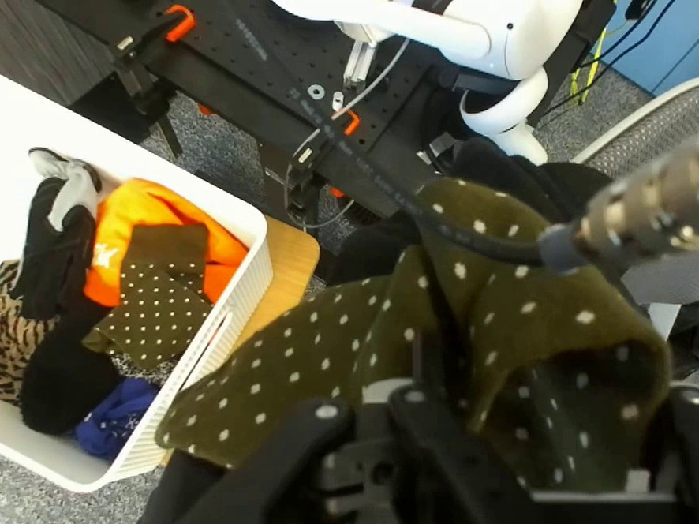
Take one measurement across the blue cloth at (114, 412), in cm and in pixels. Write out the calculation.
True size ≈ 8.7 cm
Edge pixels: (89, 452), (137, 379)
Size in the image = sqrt((137 - 89)^2 + (452 - 379)^2) = 87 px
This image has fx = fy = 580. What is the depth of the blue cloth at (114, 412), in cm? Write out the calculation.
Distance = focal length * true size / size in the image = 580 * 8.7 / 87 = 58.0 cm
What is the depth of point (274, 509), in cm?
9.4
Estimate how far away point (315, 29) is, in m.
0.712
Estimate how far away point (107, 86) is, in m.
1.280
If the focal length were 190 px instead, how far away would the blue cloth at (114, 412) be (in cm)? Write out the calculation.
Distance = focal length * true size / size in the image = 190 * 8.7 / 87 = 19.0 cm
